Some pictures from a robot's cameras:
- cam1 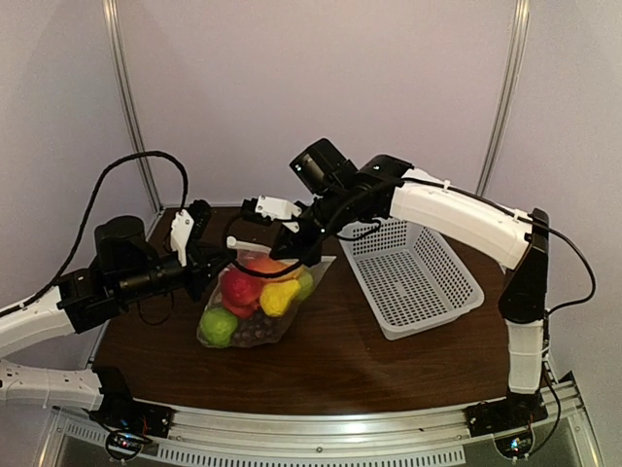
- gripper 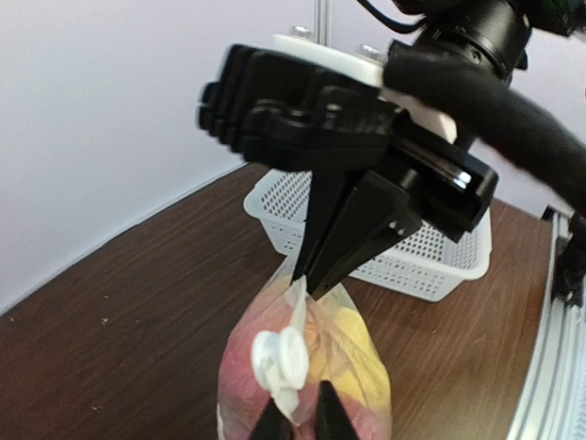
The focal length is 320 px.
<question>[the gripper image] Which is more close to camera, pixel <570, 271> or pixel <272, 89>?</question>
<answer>pixel <272, 89></answer>
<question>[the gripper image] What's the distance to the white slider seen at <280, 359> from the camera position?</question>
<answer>around 7.8 cm</answer>
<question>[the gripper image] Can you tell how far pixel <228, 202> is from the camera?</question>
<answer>around 63.9 cm</answer>
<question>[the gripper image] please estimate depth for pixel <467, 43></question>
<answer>around 12.2 cm</answer>
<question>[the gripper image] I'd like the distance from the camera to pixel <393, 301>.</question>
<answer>around 43.3 cm</answer>
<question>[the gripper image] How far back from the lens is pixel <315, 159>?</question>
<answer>around 7.1 cm</answer>
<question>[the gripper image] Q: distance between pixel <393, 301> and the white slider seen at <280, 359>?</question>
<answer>around 39.4 cm</answer>
